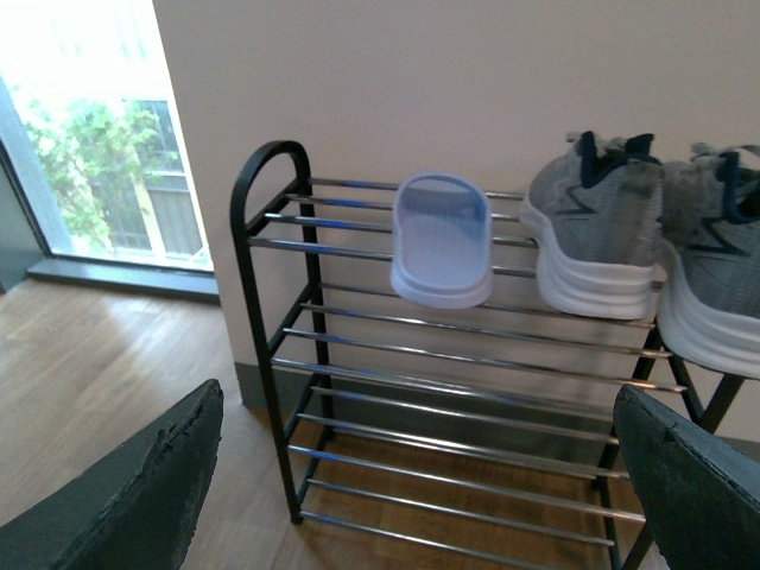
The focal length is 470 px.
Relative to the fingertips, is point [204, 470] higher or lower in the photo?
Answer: lower
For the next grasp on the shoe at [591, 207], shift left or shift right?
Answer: right
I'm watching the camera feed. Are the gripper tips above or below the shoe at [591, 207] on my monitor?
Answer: below
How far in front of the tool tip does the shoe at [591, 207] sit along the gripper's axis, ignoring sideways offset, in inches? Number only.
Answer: 9.4
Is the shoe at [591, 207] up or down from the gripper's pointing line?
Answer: down
